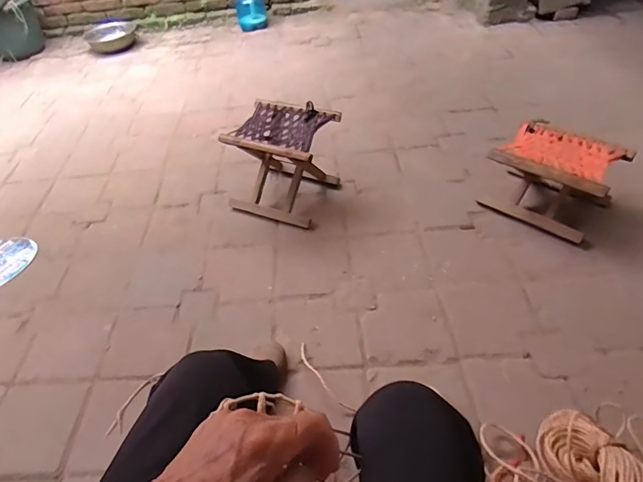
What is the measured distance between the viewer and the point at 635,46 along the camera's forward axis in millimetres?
2168

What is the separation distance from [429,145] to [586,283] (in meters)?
0.717

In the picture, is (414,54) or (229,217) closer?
(229,217)

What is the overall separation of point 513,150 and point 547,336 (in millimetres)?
510

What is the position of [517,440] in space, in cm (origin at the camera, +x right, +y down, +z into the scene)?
(36.1, 36.9, 85.7)

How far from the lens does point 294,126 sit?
1.295 m

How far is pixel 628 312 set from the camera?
3.688 feet

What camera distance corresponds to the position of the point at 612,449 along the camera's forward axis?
0.771m

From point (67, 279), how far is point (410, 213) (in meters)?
1.038

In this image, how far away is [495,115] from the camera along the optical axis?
180.4 cm

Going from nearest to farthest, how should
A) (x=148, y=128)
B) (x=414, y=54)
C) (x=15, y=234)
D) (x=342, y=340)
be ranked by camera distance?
(x=342, y=340) < (x=15, y=234) < (x=148, y=128) < (x=414, y=54)

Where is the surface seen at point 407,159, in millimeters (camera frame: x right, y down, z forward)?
(294, -284, 1579)

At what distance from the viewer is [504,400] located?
947 millimetres

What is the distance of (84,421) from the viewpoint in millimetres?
917

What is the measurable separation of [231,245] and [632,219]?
113.7cm

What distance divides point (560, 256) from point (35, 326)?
140.1 centimetres

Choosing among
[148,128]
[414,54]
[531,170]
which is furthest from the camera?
[414,54]

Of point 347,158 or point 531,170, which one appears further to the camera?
point 347,158

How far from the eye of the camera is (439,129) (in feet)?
5.743

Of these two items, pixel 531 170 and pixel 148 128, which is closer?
pixel 531 170

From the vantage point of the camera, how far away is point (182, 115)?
1.935 metres

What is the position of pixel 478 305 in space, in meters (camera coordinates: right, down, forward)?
(0.380, 0.157, 1.123)

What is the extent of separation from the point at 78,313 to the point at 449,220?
3.515 ft
